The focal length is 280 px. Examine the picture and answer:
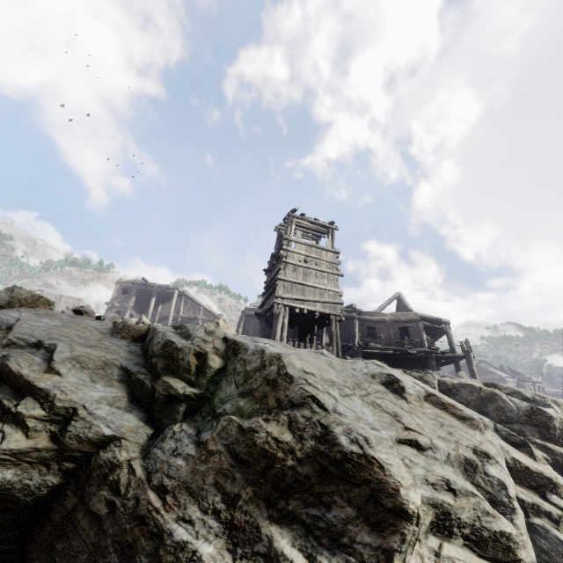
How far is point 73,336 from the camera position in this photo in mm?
5590

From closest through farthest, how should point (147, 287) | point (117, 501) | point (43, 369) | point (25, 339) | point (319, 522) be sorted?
point (319, 522) < point (117, 501) < point (43, 369) < point (25, 339) < point (147, 287)

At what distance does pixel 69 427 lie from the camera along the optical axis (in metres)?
4.11

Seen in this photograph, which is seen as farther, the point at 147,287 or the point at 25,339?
the point at 147,287

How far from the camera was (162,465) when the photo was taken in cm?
377

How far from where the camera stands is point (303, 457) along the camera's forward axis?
342 cm

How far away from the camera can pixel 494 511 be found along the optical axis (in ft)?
14.2

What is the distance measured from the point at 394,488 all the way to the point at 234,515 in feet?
6.09

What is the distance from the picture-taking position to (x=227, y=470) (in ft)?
11.7

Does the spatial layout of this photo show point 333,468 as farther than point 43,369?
No

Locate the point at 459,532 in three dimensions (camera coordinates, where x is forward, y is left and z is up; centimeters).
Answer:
(399, -253, -356)

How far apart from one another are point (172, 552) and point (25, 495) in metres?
2.41

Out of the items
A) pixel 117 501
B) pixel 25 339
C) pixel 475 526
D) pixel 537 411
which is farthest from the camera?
pixel 537 411

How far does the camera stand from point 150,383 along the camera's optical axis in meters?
4.97

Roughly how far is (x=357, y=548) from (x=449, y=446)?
3.08 m

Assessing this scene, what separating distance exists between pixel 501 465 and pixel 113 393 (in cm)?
711

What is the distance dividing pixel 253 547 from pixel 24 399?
391 centimetres

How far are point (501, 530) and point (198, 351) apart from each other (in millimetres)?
5402

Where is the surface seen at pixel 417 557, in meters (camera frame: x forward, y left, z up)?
(3.41, -1.65, -3.34)

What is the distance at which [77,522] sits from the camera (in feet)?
12.3

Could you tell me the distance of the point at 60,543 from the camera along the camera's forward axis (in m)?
3.79

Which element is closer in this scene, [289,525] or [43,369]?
[289,525]

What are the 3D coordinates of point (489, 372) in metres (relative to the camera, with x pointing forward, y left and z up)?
(46.62, -34.46, -15.08)
